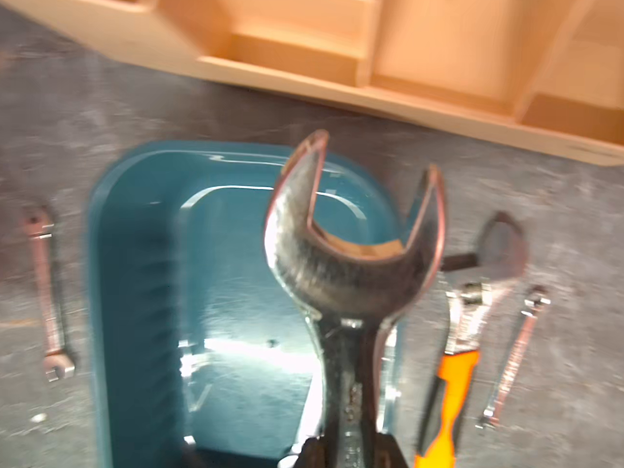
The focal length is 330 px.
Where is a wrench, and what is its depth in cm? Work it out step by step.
Position in the image: (59, 365)
Edge pixels: (35, 207), (60, 378)
Apparent span = sqrt((60 - 35)^2 + (378 - 207)^2) = 173 px
Actual span ≈ 12.3 cm
Depth = focal length * actual span / apparent span = 330 * 12.3 / 173 = 23.5 cm
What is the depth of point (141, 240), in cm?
19.5
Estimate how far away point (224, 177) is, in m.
0.216
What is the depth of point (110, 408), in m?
0.187
